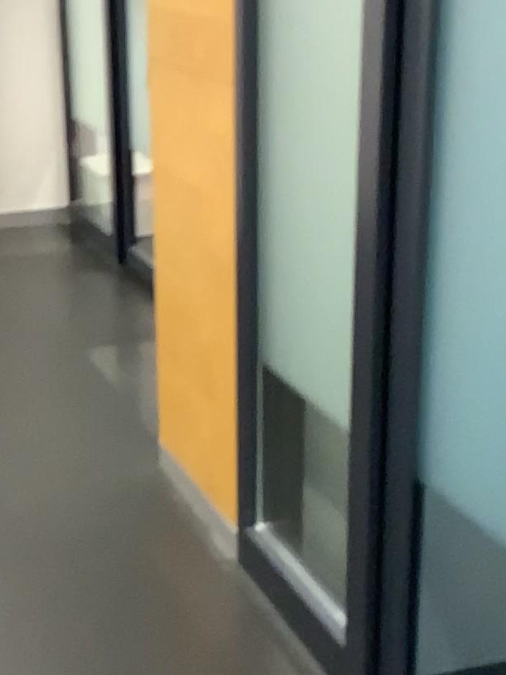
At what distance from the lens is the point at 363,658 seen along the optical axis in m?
2.34

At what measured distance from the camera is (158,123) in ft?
10.4

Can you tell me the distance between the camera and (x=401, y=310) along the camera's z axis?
2068mm

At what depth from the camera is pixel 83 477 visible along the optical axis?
342 cm

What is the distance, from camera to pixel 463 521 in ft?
8.09

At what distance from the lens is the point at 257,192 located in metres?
2.73

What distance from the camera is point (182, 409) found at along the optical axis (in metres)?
3.22

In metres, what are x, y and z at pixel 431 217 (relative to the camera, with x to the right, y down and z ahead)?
(0.28, -0.19, 2.07)

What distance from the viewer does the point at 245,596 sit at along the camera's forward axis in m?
2.87

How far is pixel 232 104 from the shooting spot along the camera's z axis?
2695mm
